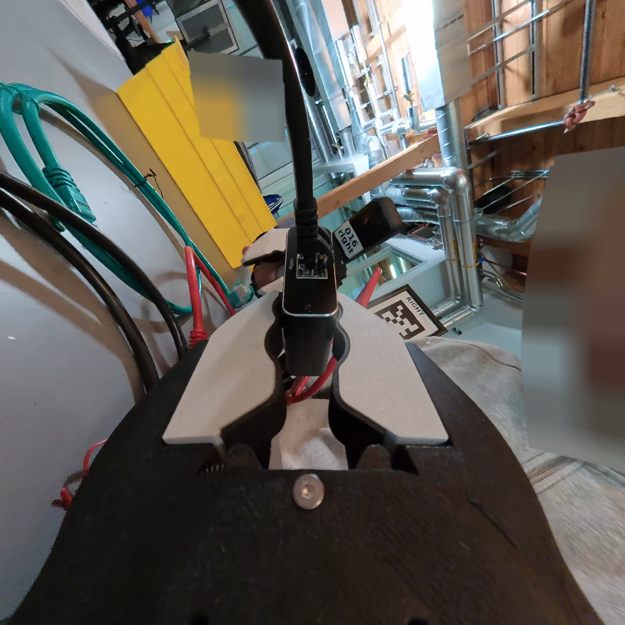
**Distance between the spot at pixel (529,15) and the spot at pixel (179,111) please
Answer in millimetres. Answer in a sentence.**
In the real scene, the spot at pixel (529,15) and the spot at pixel (179,111) are separated by 3335 millimetres, point to point.

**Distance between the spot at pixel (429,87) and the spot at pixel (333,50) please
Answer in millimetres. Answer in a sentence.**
In the real scene, the spot at pixel (429,87) and the spot at pixel (333,50) are separated by 2389 millimetres, point to point.

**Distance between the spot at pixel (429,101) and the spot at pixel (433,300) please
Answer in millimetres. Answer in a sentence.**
In the real scene, the spot at pixel (429,101) and the spot at pixel (433,300) are separated by 2179 millimetres, point to point.

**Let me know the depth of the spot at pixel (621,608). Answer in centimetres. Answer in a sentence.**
The distance from the camera to the spot at pixel (621,608) is 17.6 centimetres.

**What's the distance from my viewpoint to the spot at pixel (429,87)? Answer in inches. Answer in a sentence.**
The spot at pixel (429,87) sits 89.5 inches from the camera.

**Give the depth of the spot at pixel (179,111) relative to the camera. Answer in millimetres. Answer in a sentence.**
Measured from the camera, the spot at pixel (179,111) is 348 millimetres away.

